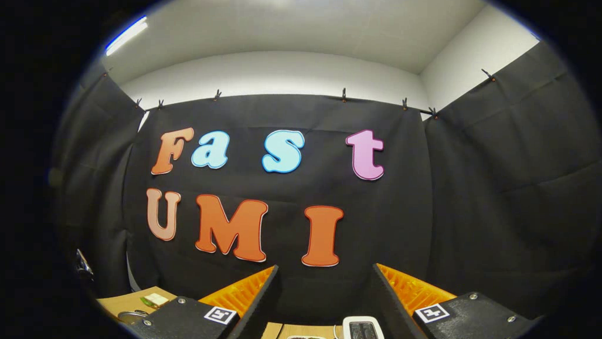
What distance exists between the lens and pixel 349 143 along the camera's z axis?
23.88 inches

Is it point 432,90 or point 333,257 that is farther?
point 432,90

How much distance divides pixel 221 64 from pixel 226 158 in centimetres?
135.1

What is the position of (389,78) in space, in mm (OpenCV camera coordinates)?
(693, -875, 1252)

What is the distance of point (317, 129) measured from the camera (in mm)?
637

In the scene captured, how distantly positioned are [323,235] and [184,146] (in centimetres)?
68.0

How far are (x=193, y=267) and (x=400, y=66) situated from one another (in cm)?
207.6

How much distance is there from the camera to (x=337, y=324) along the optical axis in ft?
1.583

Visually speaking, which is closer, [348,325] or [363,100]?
[348,325]

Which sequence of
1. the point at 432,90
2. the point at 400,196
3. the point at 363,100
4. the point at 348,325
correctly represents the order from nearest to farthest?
the point at 348,325 → the point at 400,196 → the point at 363,100 → the point at 432,90

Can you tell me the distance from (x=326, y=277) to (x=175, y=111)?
1064 millimetres

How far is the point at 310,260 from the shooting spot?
0.521m

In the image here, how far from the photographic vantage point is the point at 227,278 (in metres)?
0.523

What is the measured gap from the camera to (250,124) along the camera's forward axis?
0.674 m

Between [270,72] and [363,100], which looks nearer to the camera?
[363,100]

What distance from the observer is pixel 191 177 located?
2.056 ft

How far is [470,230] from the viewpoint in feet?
1.243

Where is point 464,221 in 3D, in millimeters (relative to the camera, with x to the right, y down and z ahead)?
(536, 187, 416)

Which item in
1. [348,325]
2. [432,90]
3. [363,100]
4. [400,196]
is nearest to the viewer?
[348,325]

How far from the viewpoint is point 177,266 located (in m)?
0.537

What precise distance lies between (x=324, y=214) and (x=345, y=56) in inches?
60.68

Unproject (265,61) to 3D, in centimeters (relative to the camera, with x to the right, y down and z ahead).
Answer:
(-33.0, -104.7, 132.7)

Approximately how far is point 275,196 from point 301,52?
1459mm
